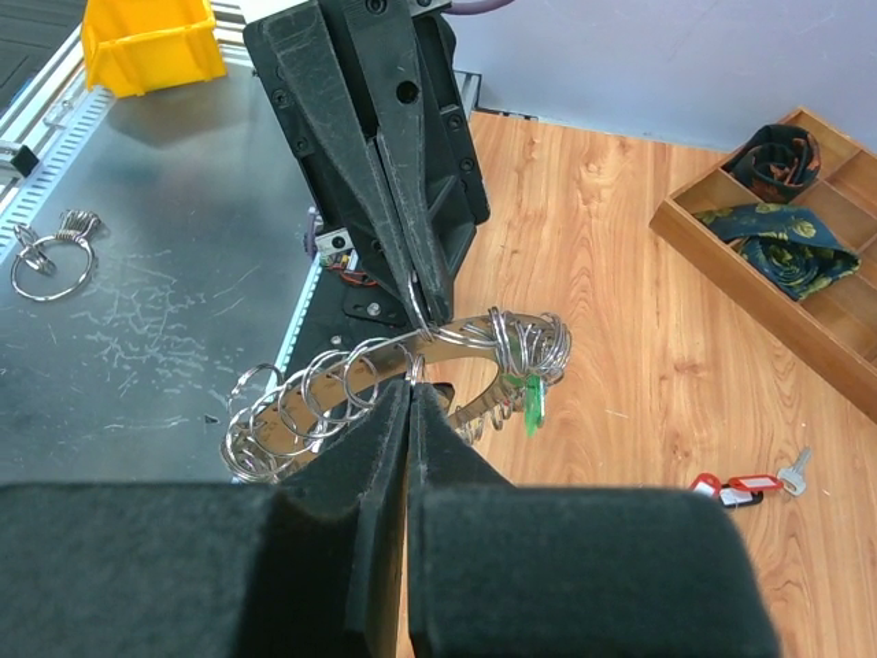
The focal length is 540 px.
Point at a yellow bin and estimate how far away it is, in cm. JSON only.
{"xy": [144, 47], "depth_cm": 65.5}
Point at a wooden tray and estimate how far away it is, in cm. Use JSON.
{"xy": [829, 328], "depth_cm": 56.8}
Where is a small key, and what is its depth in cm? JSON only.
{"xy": [792, 476], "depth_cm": 49.8}
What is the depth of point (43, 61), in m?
1.95
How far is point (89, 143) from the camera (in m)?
0.67
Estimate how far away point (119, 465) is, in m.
0.49
